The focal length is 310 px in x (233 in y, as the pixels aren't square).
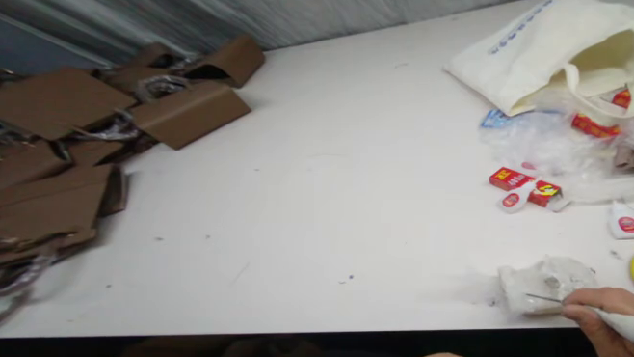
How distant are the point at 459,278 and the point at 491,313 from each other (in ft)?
0.217

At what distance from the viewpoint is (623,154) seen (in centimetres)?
30.5

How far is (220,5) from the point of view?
1247 mm

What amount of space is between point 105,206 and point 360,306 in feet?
2.113

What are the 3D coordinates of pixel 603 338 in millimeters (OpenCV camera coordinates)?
(204, 158, 155)

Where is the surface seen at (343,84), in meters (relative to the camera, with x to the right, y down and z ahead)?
(0.079, -0.331, 0.890)

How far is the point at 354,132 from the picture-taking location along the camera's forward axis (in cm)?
68.7

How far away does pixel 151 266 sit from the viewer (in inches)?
25.52

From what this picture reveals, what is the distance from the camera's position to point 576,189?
33.5cm

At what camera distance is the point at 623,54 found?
1.591 ft

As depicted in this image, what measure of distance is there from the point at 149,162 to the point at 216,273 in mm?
536

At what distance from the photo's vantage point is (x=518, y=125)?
0.457 m

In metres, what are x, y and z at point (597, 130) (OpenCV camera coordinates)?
(0.428, -0.111, 0.377)

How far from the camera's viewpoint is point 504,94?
518 millimetres

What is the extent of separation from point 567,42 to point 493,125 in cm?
23.2

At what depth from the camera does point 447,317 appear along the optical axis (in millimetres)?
321

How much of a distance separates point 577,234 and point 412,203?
255 millimetres
